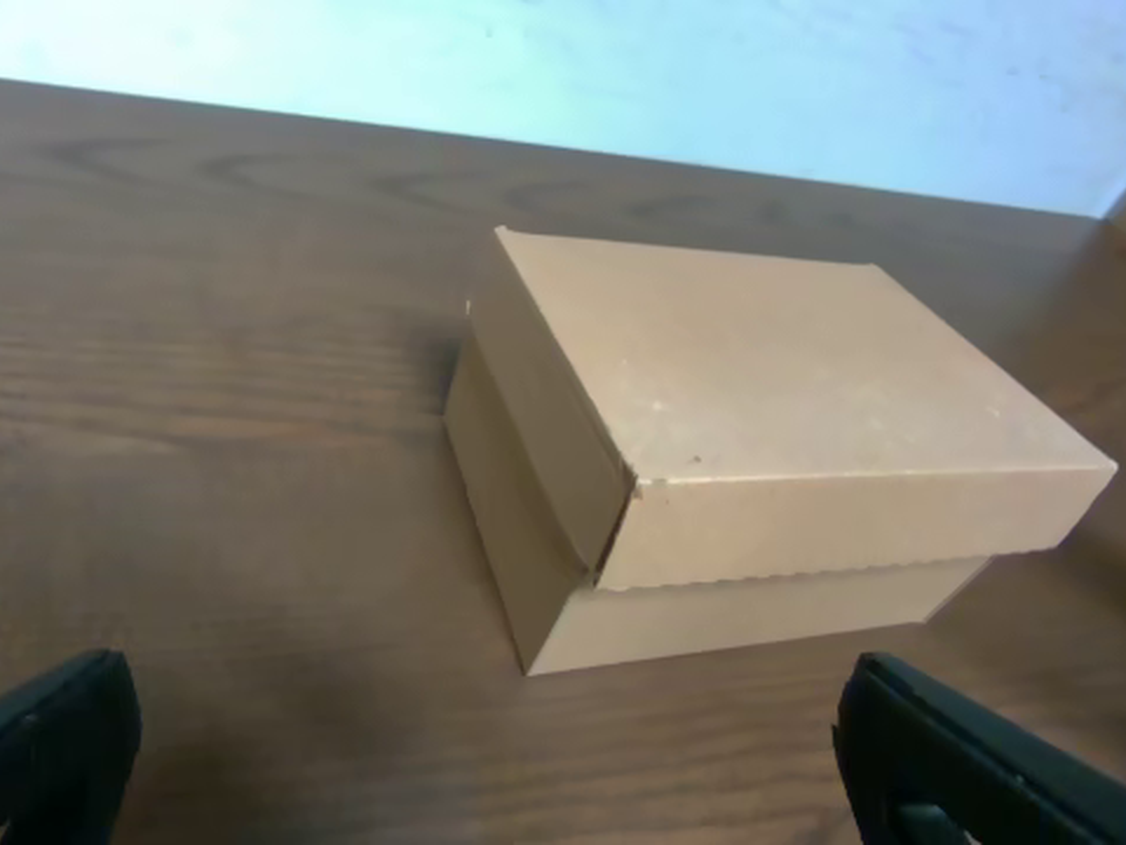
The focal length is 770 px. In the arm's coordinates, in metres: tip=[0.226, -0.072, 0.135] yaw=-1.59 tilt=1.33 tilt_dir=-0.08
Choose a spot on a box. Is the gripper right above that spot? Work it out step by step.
Box: at (761, 461)
Going straight down, the gripper lands: below the picture
Gap right in the picture ≈ 0.091 m
Gap up in the picture ≈ 0.107 m
Picture right, in the arm's axes = (cos(yaw), sin(yaw)) = (cos(-1.59), sin(-1.59)) = (-0.019, -1.000)
Picture up, in the arm's axes = (-sin(yaw), cos(yaw)) = (1.000, -0.019)
Move = gap right * picture right + gap up * picture up = 0.091 * (-0.019, -1.000) + 0.107 * (1.000, -0.019) = (0.105, -0.093) m
Goal = tip + move = (0.226, -0.072) + (0.105, -0.093) = (0.331, -0.165) m
Distance to move = sqrt(0.105^2 + (-0.093)^2) = 0.140 m
Lined up (within 0.02 m)? 0.140 >= 0.02, so no
